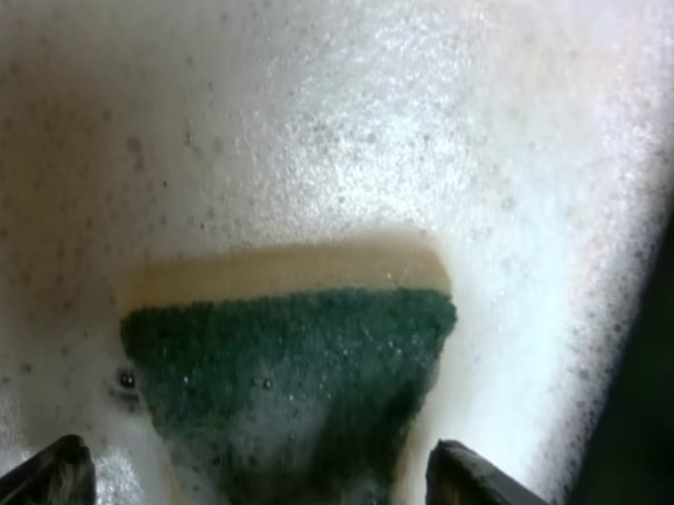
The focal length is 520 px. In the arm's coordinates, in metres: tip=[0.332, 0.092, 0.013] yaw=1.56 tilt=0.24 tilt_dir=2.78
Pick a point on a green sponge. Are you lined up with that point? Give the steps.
Green sponge: at (291, 375)
Where the gripper would land: (256, 463)
Error right in the picture ≈ 0.006 m
Error up in the picture ≈ 0.018 m
Picture right, in the arm's axes = (cos(yaw), sin(yaw)) = (cos(1.56), sin(1.56)) = (0.011, 1.000)
Picture up, in the arm's axes = (-sin(yaw), cos(yaw)) = (-1.000, 0.011)
Move = error right × picture right + error up × picture up = 0.006 × (0.011, 1.000) + 0.018 × (-1.000, 0.011) = (-0.018, 0.006) m
New position = tip + move = (0.332, 0.092) + (-0.018, 0.006) = (0.314, 0.098) m
Length of the move = √((-0.018)² + 0.006²) = 0.019 m
Lined up (within 0.02 m)? 0.019 < 0.02, so yes
